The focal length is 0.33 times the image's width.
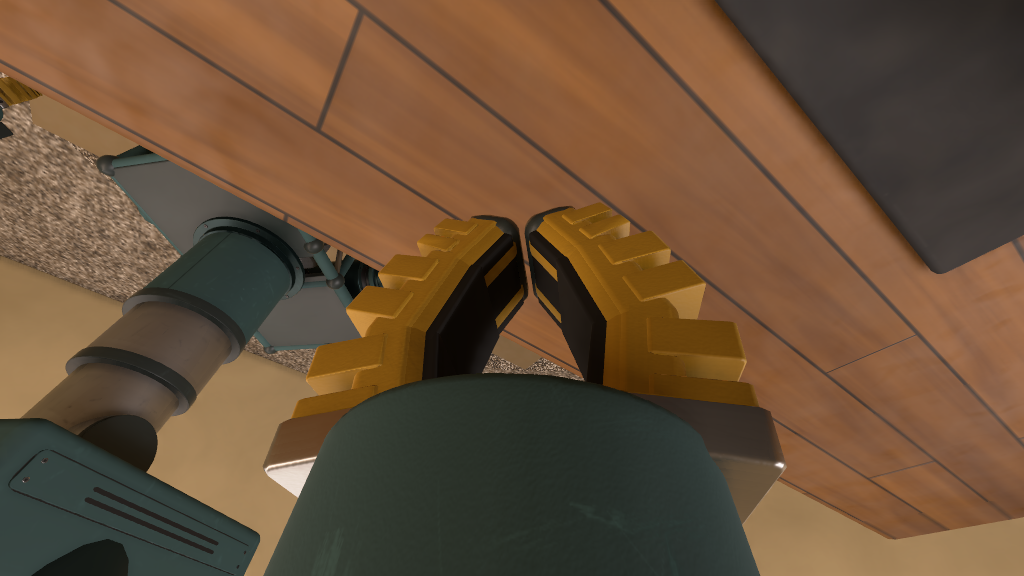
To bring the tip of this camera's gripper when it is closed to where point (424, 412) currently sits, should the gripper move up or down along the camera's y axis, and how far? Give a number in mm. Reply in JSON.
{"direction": "down", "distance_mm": 21}

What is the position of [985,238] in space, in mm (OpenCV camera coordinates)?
(249, -26, 195)

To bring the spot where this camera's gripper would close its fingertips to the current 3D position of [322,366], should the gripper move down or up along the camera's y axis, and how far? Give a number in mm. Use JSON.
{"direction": "down", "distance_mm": 22}

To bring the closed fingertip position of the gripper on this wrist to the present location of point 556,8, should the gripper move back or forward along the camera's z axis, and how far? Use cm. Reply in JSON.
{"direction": "forward", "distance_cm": 2.9}

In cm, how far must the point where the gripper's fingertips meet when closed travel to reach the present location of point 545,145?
9.2

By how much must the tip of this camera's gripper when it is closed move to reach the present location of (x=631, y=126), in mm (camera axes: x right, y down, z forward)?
(52, -70, 56)

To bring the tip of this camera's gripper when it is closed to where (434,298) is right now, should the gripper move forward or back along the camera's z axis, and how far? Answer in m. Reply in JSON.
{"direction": "back", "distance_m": 0.029}

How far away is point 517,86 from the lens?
0.544ft

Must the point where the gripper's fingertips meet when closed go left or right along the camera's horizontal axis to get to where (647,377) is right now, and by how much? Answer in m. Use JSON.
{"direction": "right", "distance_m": 0.019}

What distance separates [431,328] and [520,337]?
0.198 m

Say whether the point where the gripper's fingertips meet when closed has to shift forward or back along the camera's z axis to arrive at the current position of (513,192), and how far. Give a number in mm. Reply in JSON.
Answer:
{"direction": "forward", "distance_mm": 82}

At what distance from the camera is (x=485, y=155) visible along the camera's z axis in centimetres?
18.8

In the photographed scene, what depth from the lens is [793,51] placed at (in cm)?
14.5

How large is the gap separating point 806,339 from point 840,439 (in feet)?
0.561

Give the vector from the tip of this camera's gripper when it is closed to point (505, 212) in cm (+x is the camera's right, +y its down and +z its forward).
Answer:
(-0.8, -3.7, 9.0)

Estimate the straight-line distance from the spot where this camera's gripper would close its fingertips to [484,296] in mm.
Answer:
21

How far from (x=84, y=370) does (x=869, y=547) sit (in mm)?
2133

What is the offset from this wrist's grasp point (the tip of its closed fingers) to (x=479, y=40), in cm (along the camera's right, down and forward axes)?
(-1.8, -9.8, 3.7)

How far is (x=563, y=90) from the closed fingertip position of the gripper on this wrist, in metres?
0.097

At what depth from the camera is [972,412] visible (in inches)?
12.24
